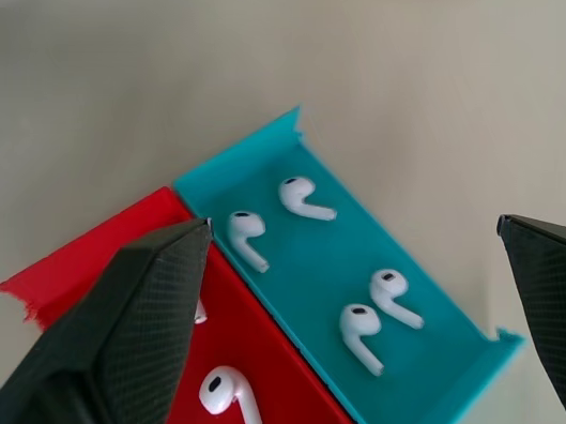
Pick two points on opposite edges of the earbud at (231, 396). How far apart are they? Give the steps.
True size ≈ 2.9 cm
Opposite edges: (204, 379), (259, 414)
Size in pixels = √((259 - 204)² + (414 - 379)²) = 65 px
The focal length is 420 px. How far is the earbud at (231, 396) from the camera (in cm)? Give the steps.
Depth = focal length × true size / size in pixels = 420 × 2.9 / 65 = 18.7 cm
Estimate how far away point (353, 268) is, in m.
0.226
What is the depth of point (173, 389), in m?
0.079
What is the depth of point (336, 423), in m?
0.185
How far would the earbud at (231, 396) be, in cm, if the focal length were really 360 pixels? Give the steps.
Depth = focal length × true size / size in pixels = 360 × 2.9 / 65 = 16.1 cm
